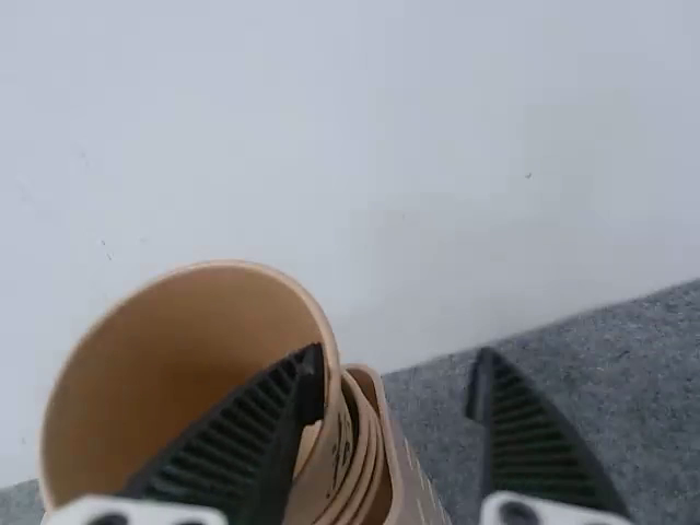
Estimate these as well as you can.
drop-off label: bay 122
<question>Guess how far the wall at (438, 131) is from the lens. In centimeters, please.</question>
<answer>Around 30 cm.</answer>
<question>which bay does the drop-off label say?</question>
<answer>The label says bay 122.</answer>
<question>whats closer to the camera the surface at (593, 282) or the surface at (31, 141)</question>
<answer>The surface at (31, 141).</answer>
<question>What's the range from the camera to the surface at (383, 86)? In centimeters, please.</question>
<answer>Around 28 cm.</answer>
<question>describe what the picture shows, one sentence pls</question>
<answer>A gripper with black ribbed fingers has one finger inside the open end of a tan cup nested in a stack of similar cups, with a grey fabric-like surface and a white wall behind.</answer>
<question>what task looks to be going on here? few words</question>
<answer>Stacking or unstacking nested cups</answer>
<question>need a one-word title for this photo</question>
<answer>Cups</answer>
